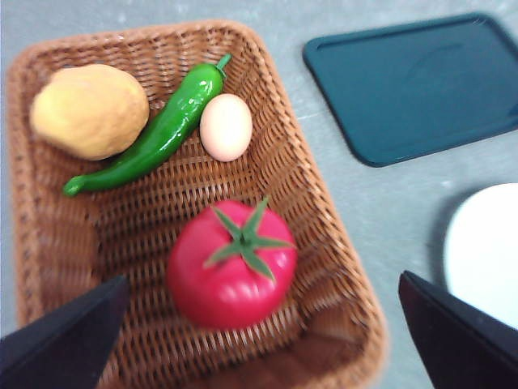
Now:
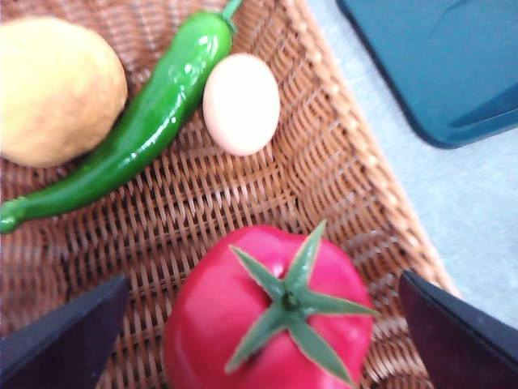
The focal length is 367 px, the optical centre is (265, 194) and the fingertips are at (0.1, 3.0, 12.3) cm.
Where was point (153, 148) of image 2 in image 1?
[164, 153]
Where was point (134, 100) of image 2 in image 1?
[153, 120]
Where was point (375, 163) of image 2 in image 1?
[309, 167]
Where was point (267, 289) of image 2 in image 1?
[231, 232]
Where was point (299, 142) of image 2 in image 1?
[264, 154]
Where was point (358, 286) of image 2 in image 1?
[289, 238]
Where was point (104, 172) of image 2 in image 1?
[131, 165]
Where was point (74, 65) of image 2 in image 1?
[120, 95]
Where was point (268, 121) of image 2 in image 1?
[243, 139]
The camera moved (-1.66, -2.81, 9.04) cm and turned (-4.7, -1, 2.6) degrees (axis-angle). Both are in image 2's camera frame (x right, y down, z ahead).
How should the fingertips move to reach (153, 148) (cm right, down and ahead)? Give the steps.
In image 1: (164, 153)
Lens distortion: small
Corrected for the turn = (164, 153) rotated by (4.7, 1, -2.6) degrees = (167, 127)
Parallax in y = 127 − 148 = -21 px
Pixels from centre = 127 − 194 = -67 px
Depth = (focal length × move down − pixels from centre × move ahead) ÷ parallax = (367 × (-2.81) − (-67) × 9.04) ÷ (-21) = (-1031.27 − (-605.68)) ÷ (-21) = -425.59 ÷ (-21) = 20.3 cm
Right of the camera = (x − centre x) × depth ÷ focal length = (153 − 265) × 20.3 ÷ 367 = -6.2 cm
Down from the camera = (y − centre y) × depth ÷ focal length = (148 − 194) × 20.3 ÷ 367 = -2.5 cm
Offset = (right, down, depth) − fingertips = (-6.2, -2.5, 20.3) − (0.1, 3.0, 12.3) = (-6.3, -5.5, 8.0) cm
Between the fingers? no
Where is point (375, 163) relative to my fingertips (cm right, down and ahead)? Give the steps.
In image 1: (309, 167)
Lens distortion: small
Corrected for the turn = (309, 167) rotated by (4.7, 1, -2.6) degrees = (314, 134)
Parallax in x = 314 − 375 = -61 px
Pixels from centre = 314 − 265 = 49 px
Depth = (focal length × move right − pixels from centre × move ahead) ÷ parallax = (367 × (-1.66) − 49 × 9.04) ÷ (-61) = (-609.22 − 442.96) ÷ (-61) = -1052.18 ÷ (-61) = 17.2 cm
Right of the camera = (x − centre x) × depth ÷ focal length = (375 − 265) × 17.2 ÷ 367 = 5.2 cm
Down from the camera = (y − centre y) × depth ÷ focal length = (163 − 194) × 17.2 ÷ 367 = -1.5 cm
Offset = (right, down, depth) − fingertips = (5.2, -1.5, 17.2) − (0.1, 3.0, 12.3) = (5.1, -4.5, 4.9) cm
Between the fingers? no
